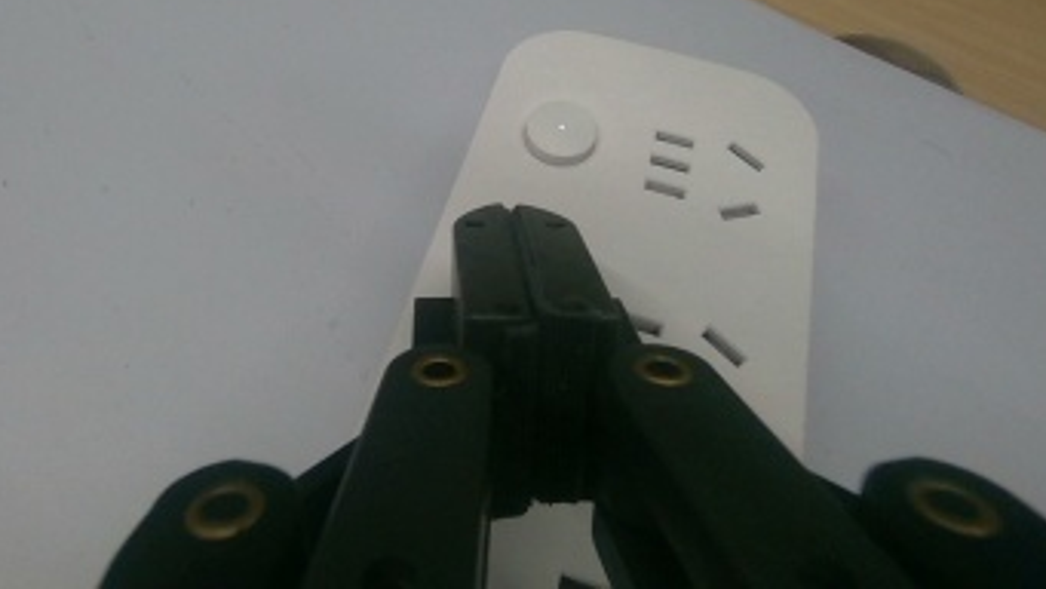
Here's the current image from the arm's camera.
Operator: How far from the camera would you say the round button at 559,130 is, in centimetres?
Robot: Its depth is about 13.2cm.
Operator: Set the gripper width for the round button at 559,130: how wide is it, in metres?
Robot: It's about 0.014m across.
